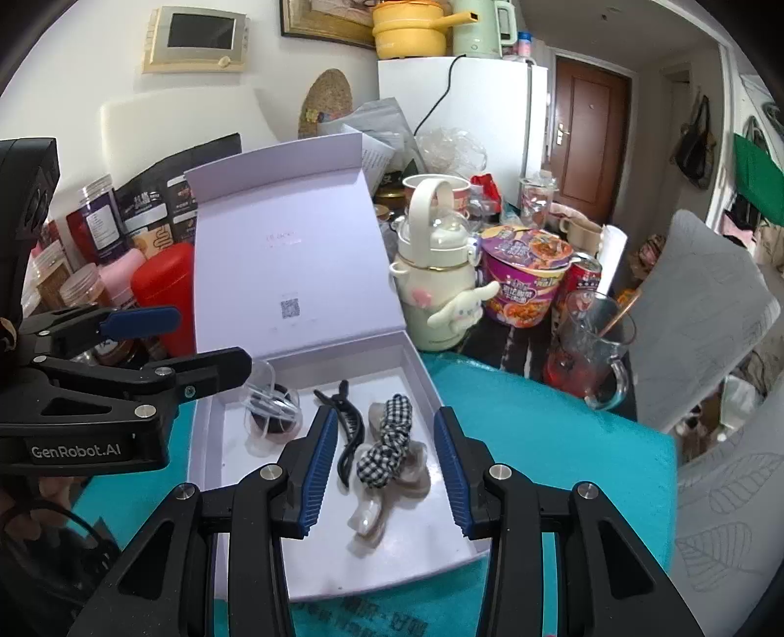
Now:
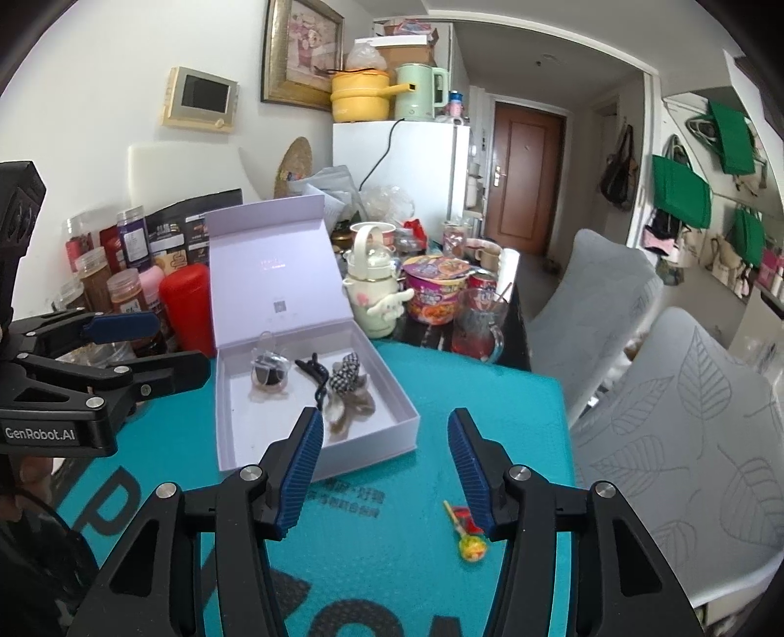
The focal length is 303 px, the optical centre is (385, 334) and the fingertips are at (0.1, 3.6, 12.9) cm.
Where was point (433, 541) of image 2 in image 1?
out of view
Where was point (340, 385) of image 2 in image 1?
[379, 467]
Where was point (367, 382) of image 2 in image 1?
[421, 450]
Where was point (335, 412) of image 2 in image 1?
[368, 514]
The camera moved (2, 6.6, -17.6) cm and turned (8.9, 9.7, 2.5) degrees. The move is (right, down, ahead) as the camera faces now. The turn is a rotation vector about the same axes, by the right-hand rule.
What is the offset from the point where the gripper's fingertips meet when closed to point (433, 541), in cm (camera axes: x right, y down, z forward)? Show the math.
In image 1: out of view, so can't triangulate
Depth ≈ 24.4 cm
Right of the camera ≈ 4.7 cm
Down from the camera ≈ 20.3 cm
From the fingertips = (right, down, depth) - fingertips = (4.7, 20.3, 24.4) - (0.1, 3.6, 12.9) = (4.6, 16.7, 11.5) cm
Is that point where the fingertips would close? no
